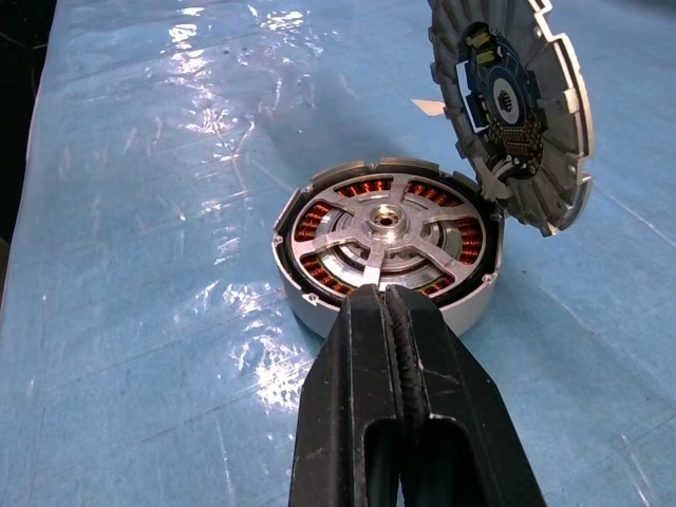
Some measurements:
I need to know if the spot at pixel <314, 338> is closer than 20 in to the camera. Answer yes or no. Yes.
Which one's further back, the spot at pixel <517, 57> or the spot at pixel <396, 230>? spot at pixel <396, 230>
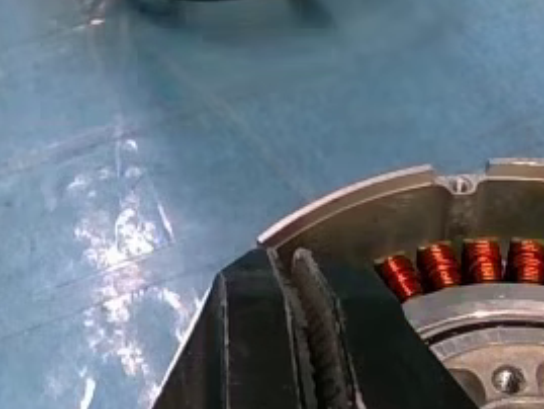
I need to know if the spot at pixel <251, 114> is closer than 5.7 in to the camera. Answer yes or no. No.
Which one's further back, the spot at pixel <13, 53> or the spot at pixel <373, 302>? spot at pixel <13, 53>
